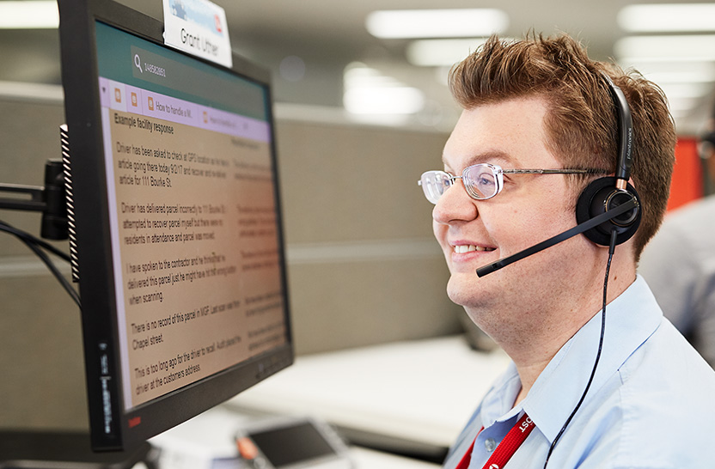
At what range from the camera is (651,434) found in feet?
1.68

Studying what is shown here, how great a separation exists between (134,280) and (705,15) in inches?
252

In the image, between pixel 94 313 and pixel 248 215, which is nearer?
pixel 94 313

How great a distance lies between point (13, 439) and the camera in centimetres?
92

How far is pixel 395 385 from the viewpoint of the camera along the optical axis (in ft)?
4.63

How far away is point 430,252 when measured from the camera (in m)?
1.83

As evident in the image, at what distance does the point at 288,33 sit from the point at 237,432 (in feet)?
19.7

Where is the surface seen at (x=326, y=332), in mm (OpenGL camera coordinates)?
(-83, -261, -1647)

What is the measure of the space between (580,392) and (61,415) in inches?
37.8

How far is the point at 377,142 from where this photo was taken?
169cm

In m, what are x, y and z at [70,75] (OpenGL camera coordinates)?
(-0.24, 0.13, -0.52)

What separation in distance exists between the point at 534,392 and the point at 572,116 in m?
0.28

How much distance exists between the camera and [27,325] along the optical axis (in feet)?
3.63

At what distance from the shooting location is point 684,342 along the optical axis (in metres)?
0.64

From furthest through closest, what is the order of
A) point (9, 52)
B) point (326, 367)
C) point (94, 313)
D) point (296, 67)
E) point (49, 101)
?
point (296, 67) → point (9, 52) → point (326, 367) → point (49, 101) → point (94, 313)

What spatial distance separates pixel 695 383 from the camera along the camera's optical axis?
22.5 inches

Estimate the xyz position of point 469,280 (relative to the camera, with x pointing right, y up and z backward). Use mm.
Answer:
(117, -48, -647)

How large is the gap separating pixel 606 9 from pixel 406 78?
2.64 meters

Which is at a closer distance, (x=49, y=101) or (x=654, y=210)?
(x=654, y=210)

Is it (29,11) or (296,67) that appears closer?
(29,11)

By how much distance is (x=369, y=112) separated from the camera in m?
9.07

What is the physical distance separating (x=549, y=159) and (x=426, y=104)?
24.3 feet

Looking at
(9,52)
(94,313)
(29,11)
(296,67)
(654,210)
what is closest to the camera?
(94,313)
